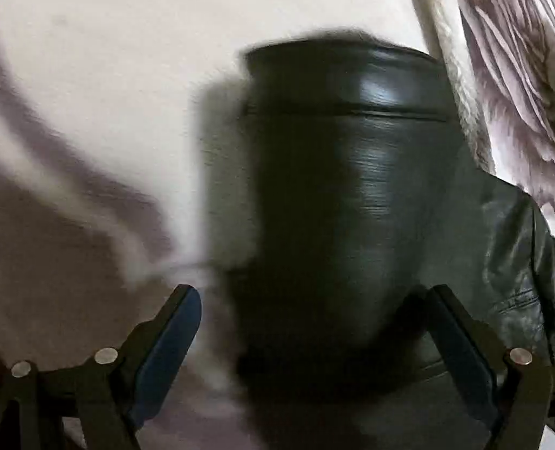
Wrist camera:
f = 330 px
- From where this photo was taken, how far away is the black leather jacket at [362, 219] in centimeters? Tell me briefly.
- About 10.9 centimetres from the camera.
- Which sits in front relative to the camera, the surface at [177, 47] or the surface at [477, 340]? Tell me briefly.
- It looks like the surface at [477, 340] is nearer.
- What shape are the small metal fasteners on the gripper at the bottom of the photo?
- Round
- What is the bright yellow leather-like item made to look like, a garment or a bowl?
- A garment, but it's black, not yellow
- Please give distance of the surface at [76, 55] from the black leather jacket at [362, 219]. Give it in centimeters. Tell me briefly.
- Around 13.3 centimetres.
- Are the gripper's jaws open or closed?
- Open
